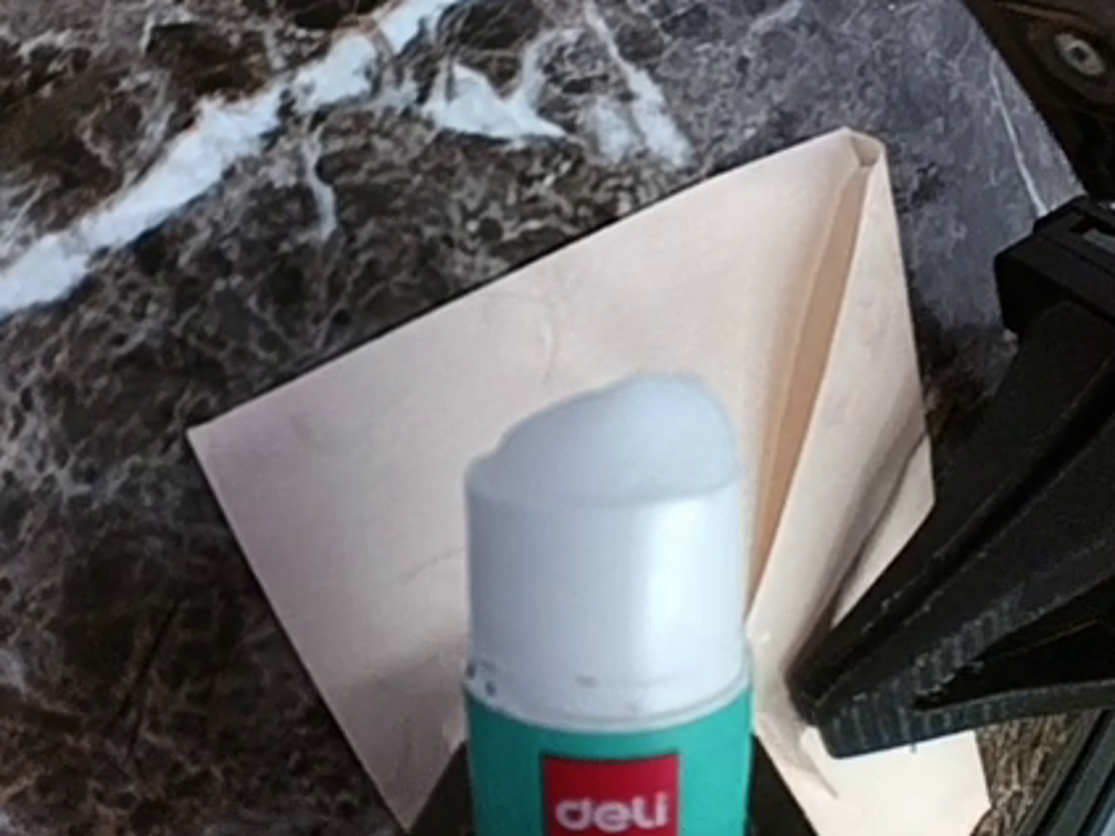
How far does the Deli glue stick lie from the point of view of this shot? I need it in centimetres.
Answer: The camera sees the Deli glue stick at a depth of 5.7 centimeters.
What is the distance between the camera and the small white cap? I need it in centimetres.
Answer: Measured from the camera, the small white cap is 5.7 centimeters away.
Check whether the small white cap measures more than 5 centimeters from side to side.
Answer: Nope
If you stretched a string from the small white cap located at <607, 528> straight to the Deli glue stick located at <607, 673>, how long would it be? I need it in centimetres.
Answer: As the crow flies, the small white cap located at <607, 528> to the Deli glue stick located at <607, 673> is 1.0 centimeters.
